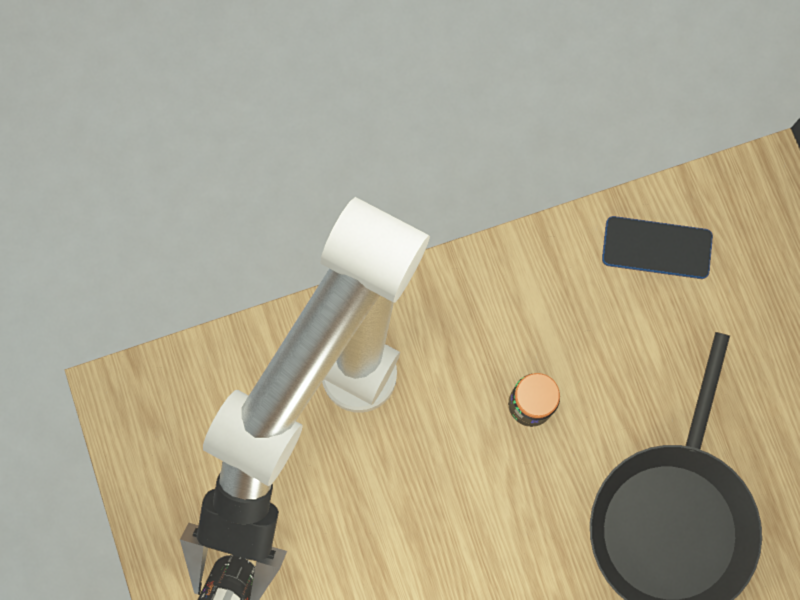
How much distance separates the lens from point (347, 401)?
1.82m

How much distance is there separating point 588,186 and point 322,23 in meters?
0.69

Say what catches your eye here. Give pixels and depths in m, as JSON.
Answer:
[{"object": "pan", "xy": [678, 516], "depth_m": 1.822}]

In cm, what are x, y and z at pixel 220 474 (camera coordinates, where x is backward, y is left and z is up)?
(-156.9, 22.0, -21.4)

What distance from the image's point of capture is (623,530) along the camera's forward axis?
5.963ft

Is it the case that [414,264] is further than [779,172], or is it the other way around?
[779,172]

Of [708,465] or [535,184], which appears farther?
[535,184]

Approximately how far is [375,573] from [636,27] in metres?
1.55

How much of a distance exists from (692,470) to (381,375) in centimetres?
48.0

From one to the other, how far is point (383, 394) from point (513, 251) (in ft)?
0.97

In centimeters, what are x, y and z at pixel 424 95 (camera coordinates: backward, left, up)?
(-281.8, -5.4, 45.0)

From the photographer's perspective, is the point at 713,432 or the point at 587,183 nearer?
the point at 713,432

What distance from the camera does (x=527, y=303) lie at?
74.54 inches

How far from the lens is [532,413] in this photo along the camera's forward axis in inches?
69.27

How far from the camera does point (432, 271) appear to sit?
74.94 inches

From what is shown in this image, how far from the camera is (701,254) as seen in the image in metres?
1.90

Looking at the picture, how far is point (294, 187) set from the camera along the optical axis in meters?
2.77

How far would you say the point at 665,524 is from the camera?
1.82m
